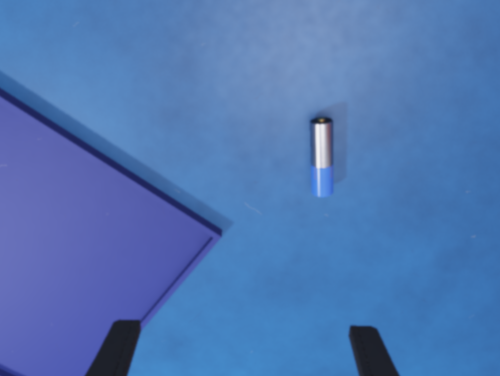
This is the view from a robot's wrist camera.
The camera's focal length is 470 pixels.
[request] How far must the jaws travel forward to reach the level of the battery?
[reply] 16.9 cm.
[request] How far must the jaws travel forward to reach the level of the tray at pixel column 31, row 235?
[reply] 18.2 cm.
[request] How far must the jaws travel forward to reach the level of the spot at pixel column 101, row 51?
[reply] 18.2 cm.
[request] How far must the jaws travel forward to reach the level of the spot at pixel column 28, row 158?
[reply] 18.0 cm.
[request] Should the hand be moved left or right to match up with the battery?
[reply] Right.
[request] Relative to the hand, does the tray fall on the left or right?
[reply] Left.
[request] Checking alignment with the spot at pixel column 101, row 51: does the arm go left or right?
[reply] Left.
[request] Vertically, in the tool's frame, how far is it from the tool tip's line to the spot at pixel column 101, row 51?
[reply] Up 5.1 cm.
